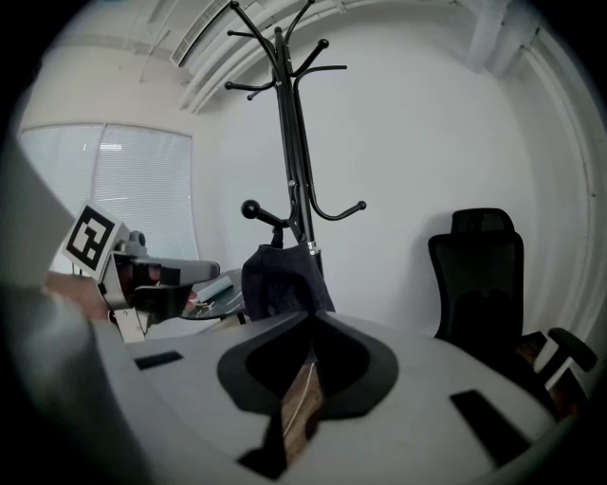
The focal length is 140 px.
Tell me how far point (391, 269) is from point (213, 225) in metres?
1.740

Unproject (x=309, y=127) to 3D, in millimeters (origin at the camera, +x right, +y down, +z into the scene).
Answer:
(24, -787, 842)

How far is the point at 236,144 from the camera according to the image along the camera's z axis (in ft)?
4.001

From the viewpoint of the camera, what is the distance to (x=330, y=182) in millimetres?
845

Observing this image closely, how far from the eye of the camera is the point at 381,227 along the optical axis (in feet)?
2.473

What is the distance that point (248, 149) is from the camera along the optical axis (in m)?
1.147

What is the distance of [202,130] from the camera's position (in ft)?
4.403

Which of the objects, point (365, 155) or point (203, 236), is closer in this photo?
point (365, 155)

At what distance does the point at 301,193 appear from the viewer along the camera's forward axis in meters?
0.247

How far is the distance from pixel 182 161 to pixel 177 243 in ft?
3.137

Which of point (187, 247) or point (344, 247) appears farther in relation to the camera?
point (187, 247)

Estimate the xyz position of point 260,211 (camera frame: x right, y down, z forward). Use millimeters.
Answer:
(-51, -32, 153)

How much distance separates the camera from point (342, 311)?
3.035 feet

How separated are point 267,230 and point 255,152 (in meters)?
0.720

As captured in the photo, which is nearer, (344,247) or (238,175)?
(344,247)

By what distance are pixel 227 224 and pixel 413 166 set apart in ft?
5.315

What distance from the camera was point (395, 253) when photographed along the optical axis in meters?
0.739
